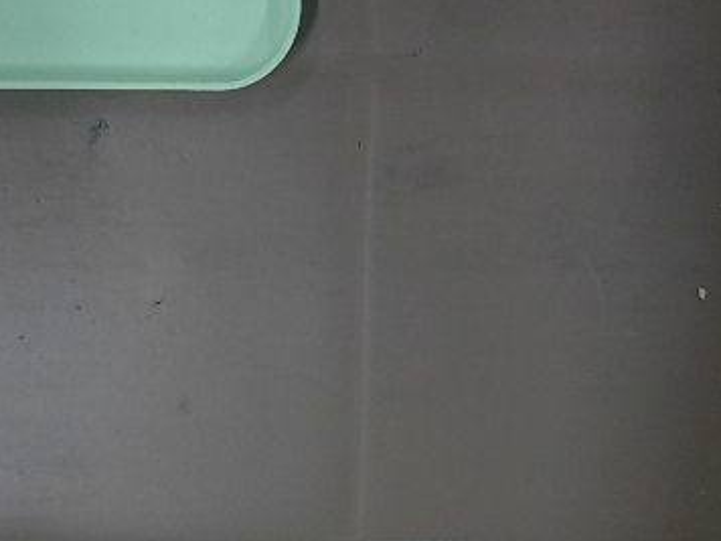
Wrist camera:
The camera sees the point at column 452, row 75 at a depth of 42 centimeters.
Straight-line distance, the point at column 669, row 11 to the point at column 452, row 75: 10 centimeters.
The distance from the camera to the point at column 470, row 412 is 45 centimeters.
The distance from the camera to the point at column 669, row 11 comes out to 41 centimeters.
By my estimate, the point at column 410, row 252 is 43 centimeters from the camera.
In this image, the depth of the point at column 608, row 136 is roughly 42 centimeters.
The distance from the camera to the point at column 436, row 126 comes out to 42 centimeters.
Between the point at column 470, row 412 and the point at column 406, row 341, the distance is 5 centimeters.
